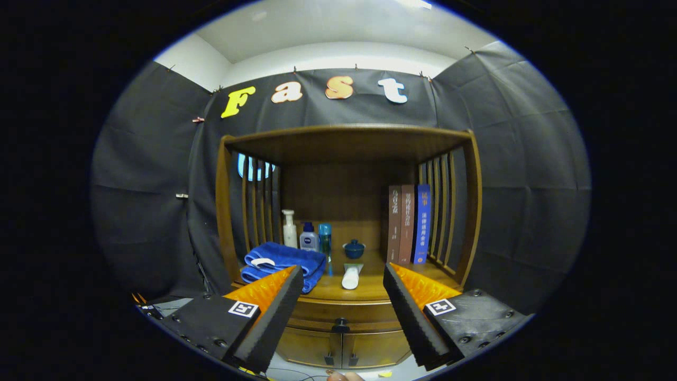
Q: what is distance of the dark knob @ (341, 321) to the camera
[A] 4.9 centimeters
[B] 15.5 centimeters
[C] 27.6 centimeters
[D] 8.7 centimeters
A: C
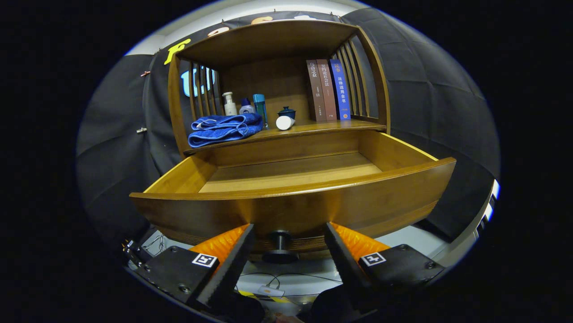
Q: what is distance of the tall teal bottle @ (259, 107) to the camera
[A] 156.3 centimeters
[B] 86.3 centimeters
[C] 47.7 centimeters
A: C
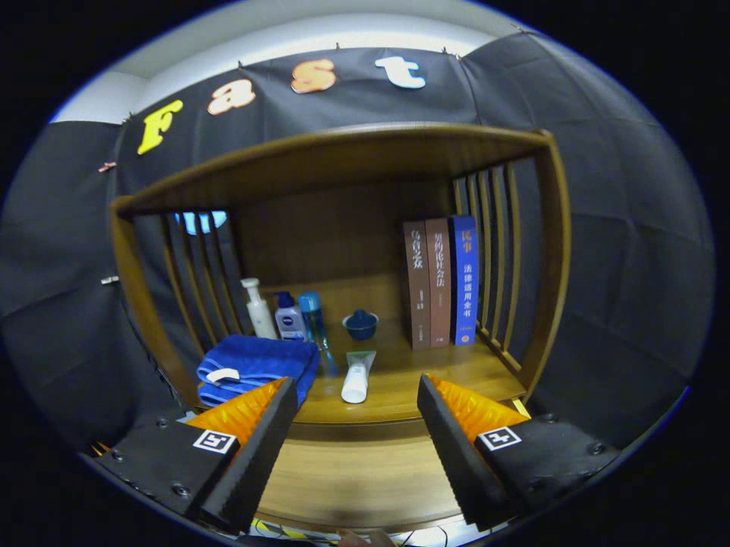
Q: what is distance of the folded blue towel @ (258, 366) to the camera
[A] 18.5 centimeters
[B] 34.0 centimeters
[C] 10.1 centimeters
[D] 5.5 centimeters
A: B
